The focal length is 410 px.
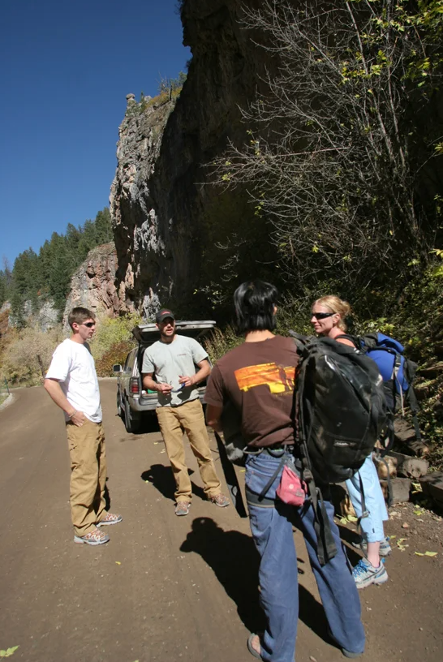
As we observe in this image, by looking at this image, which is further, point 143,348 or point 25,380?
point 25,380

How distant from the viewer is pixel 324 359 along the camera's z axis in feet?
6.49

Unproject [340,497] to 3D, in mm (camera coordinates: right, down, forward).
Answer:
(1145, 1606, 3928)

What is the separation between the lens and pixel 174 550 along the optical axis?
11.8 ft

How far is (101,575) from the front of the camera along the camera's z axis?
10.8 ft

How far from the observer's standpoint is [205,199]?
52.4 feet

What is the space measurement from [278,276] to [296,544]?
25.5 ft

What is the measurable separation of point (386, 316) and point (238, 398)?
203 inches

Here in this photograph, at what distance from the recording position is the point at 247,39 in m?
11.6

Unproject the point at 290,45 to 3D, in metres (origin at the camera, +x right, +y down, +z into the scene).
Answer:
(1.34, -5.60, 7.98)

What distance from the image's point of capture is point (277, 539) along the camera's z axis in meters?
2.12

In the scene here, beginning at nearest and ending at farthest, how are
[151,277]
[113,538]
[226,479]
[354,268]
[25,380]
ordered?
[226,479], [113,538], [354,268], [151,277], [25,380]

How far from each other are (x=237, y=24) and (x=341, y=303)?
12236 mm

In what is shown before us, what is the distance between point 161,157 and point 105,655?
22527mm

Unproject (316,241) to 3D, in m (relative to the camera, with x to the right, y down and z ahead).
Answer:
(1.85, -1.75, 7.96)

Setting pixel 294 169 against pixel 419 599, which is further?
pixel 294 169

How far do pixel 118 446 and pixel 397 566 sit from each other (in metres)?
5.55

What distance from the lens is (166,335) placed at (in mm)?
4590

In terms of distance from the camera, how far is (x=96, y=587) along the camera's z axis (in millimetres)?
3137

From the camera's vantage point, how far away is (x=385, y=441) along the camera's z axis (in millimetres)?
3137

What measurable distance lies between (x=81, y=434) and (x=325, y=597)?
2.55m

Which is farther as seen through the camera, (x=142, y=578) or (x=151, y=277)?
(x=151, y=277)

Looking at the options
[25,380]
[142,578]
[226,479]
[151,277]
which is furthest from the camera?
[25,380]
